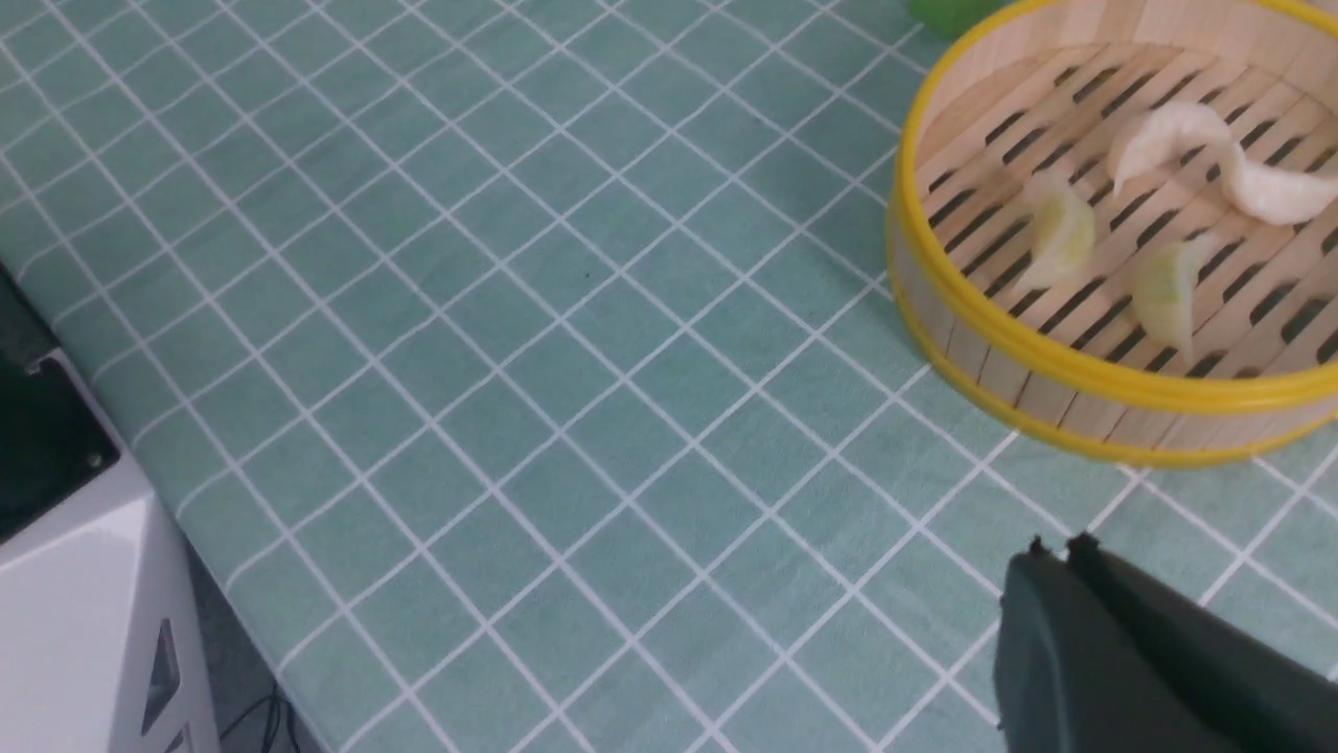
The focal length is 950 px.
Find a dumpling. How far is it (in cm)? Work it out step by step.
Pixel: (1061, 212)
Edges: (1054, 284), (1061, 174)
Span in the image = √((1061 - 1054)² + (284 - 174)²) = 110 px
True span ≈ 5.0 cm
Distance from the camera = focal length × true span / span in the image = 950 × 5.0 / 110 = 43.2 cm
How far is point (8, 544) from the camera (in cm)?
44.4
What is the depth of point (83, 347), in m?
0.496
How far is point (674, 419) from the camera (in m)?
0.435
